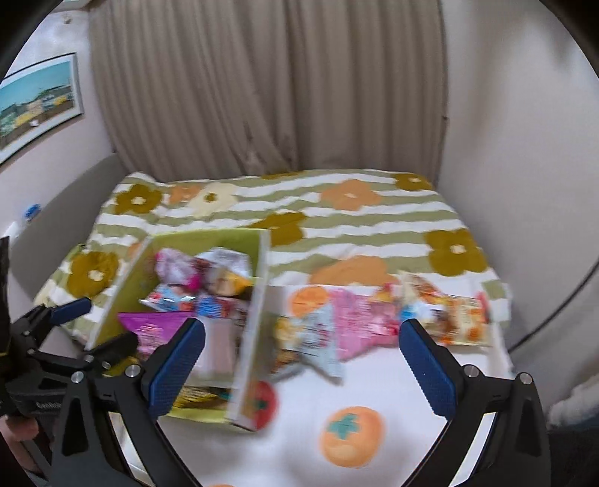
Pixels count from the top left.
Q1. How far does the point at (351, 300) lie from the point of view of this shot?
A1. 34.5cm

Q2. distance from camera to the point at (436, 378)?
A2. 6.7cm

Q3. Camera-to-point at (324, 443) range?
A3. 21.7cm

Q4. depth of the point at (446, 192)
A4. 115.6cm

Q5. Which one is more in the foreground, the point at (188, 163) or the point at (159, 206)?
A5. The point at (159, 206)

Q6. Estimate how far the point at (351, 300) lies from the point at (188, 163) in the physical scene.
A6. 149.5cm

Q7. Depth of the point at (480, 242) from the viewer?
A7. 86.0cm

